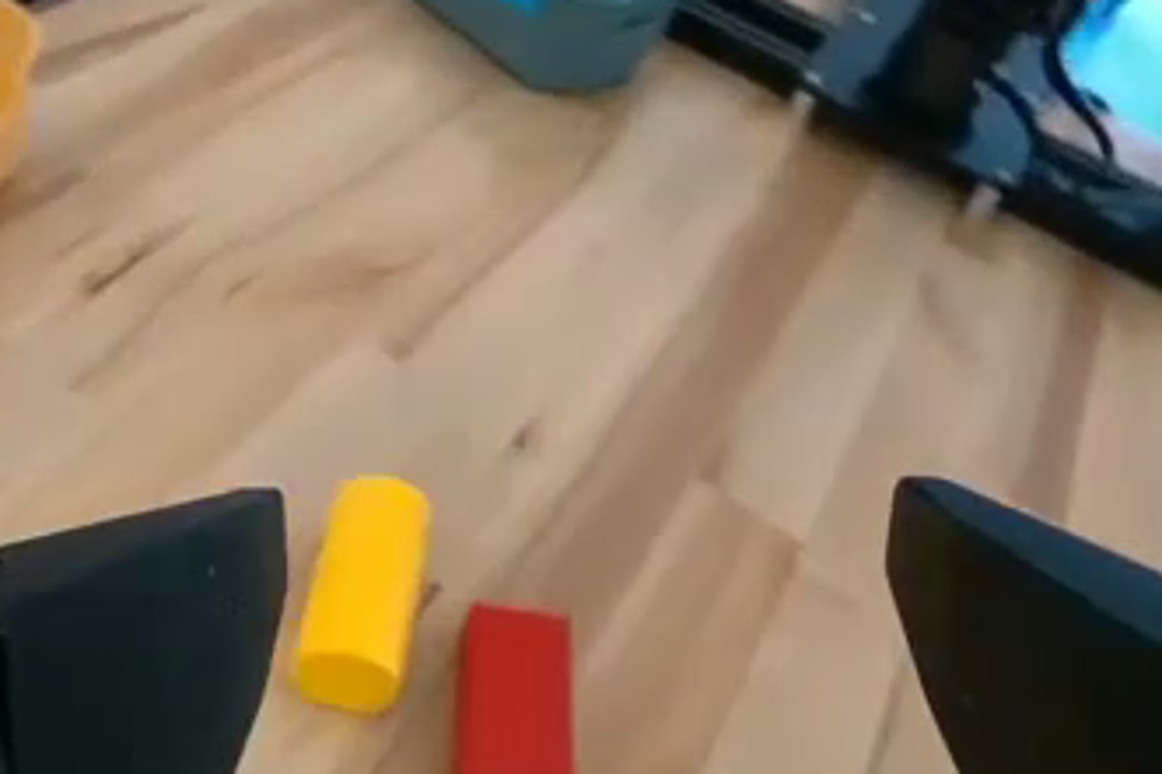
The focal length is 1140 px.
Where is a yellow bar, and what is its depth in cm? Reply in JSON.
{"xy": [365, 590], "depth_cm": 31.0}
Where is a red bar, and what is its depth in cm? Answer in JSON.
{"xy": [512, 716], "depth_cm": 30.7}
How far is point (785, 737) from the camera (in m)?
0.342
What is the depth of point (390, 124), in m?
0.516
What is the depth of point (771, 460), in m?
0.424
